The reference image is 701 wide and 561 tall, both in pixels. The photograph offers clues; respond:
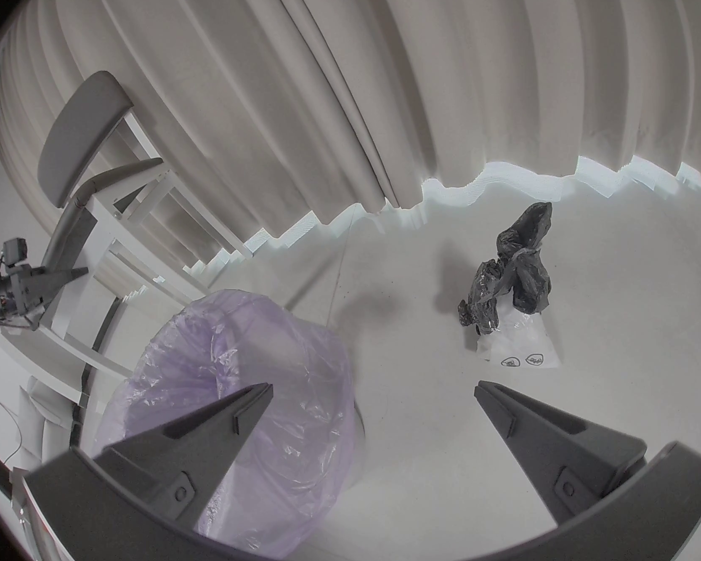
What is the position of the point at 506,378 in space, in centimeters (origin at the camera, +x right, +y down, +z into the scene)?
(20.4, 13.0, 22.9)

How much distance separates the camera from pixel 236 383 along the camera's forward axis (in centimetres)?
11.6

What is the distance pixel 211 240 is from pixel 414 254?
805 mm

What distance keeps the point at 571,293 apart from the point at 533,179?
0.31 m

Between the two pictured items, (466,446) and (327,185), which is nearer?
(466,446)

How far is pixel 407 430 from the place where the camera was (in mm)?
254

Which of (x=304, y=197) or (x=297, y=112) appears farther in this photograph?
(x=304, y=197)

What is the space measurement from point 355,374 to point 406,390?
90mm

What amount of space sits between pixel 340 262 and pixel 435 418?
37.3 cm

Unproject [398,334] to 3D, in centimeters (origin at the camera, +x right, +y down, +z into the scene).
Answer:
(7.8, 8.9, 34.4)

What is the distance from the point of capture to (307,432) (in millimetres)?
115

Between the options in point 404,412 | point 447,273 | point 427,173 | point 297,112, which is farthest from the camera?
point 427,173

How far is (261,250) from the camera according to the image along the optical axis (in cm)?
73.9

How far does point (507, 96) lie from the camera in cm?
28.7

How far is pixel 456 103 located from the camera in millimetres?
305

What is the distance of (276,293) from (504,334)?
50.4cm

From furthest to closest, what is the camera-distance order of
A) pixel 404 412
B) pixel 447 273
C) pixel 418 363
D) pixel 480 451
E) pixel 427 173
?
pixel 427 173
pixel 447 273
pixel 418 363
pixel 404 412
pixel 480 451

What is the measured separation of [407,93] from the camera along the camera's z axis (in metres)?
0.35

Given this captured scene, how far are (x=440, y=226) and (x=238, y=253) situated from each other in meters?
0.75

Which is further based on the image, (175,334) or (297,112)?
(297,112)

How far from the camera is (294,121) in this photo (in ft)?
1.36

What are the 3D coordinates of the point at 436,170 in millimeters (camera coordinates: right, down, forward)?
(199, -260, 455)

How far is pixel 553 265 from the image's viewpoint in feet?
0.90
